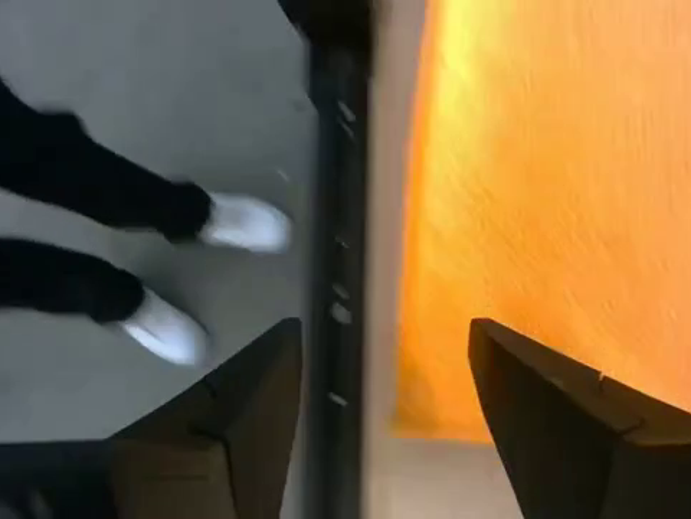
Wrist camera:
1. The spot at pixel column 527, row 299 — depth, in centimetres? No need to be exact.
13
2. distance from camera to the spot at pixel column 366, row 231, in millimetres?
150
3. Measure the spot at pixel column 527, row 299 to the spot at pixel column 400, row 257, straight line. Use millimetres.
39
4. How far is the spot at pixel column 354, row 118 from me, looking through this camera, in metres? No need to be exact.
0.16
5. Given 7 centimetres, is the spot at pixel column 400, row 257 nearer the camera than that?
no
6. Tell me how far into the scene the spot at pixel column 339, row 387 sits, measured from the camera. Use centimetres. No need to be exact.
14
